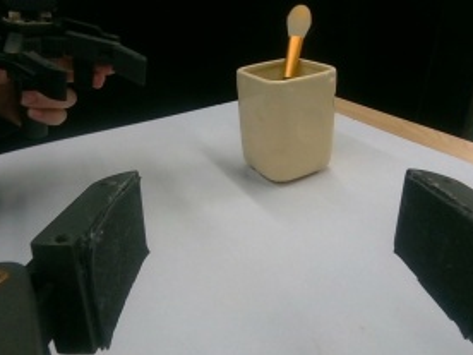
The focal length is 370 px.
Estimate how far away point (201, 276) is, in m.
0.29
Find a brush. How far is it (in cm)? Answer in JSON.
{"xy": [297, 30], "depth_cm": 39.0}
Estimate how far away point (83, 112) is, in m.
0.73
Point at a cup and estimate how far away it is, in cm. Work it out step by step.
Location: (287, 110)
Edge pixels: (286, 79), (286, 180)
Span in pixels = 180 - 79 = 101 px
Real span ~ 10.4 cm
Distance from the camera = focal length * real span / span in pixels = 370 * 10.4 / 101 = 38.1 cm
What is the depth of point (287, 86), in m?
0.34
